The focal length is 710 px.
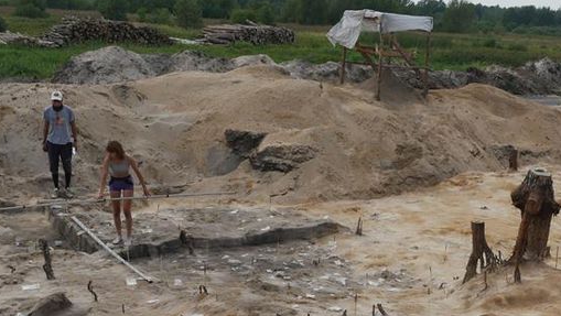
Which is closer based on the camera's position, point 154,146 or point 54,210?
point 54,210

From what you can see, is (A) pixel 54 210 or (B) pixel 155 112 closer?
(A) pixel 54 210

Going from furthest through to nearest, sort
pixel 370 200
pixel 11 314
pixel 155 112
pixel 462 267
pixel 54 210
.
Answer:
1. pixel 155 112
2. pixel 370 200
3. pixel 54 210
4. pixel 462 267
5. pixel 11 314

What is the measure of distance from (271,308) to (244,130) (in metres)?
6.96

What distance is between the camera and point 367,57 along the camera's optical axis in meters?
15.2

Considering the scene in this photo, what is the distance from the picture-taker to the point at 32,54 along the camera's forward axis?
23.8 m

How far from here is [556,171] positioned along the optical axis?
14186 mm

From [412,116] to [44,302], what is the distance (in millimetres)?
9947

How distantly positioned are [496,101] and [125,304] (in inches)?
505

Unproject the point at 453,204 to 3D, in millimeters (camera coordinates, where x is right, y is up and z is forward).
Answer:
(2731, -729, 11003)

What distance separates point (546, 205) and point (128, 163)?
4.55m

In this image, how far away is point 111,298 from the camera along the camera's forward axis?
630 cm

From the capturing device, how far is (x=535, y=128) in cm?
1599

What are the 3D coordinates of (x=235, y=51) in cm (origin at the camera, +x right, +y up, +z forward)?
(-178, 424, 2857)

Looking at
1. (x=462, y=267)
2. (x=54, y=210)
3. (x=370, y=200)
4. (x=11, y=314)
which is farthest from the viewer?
(x=370, y=200)

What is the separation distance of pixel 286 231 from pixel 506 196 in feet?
15.1

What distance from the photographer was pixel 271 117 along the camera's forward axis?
44.1 ft

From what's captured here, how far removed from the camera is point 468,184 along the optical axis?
1222 centimetres

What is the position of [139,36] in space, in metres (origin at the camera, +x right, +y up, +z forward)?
(-5.69, 4.89, 29.38)

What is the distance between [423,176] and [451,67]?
58.0 ft

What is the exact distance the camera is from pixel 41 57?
911 inches

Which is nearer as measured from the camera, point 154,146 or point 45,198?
point 45,198

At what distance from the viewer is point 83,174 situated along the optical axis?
11575 millimetres
